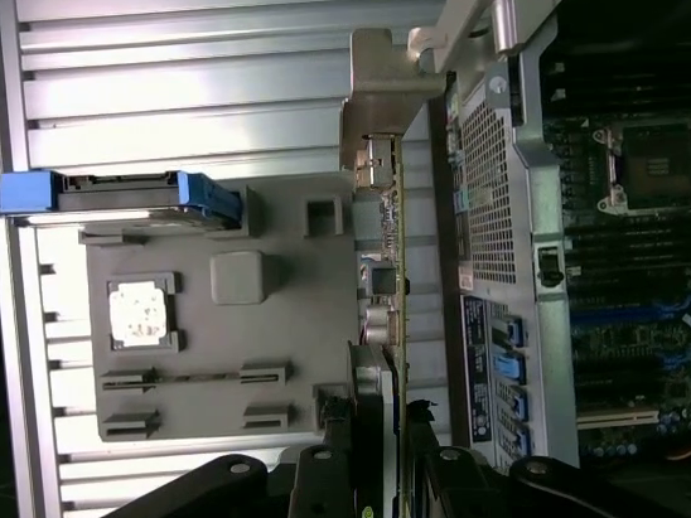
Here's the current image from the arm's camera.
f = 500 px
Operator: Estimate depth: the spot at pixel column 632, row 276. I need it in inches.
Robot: Close to 15.5 in.
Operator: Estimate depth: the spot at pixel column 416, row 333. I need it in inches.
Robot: Close to 16.2 in.
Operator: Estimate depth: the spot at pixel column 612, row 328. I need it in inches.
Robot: Close to 15.5 in.
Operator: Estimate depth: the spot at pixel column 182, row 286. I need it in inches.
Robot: Close to 15.9 in.
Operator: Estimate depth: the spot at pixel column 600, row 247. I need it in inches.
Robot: Close to 15.4 in.
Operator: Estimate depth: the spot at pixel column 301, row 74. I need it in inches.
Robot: Close to 16.2 in.
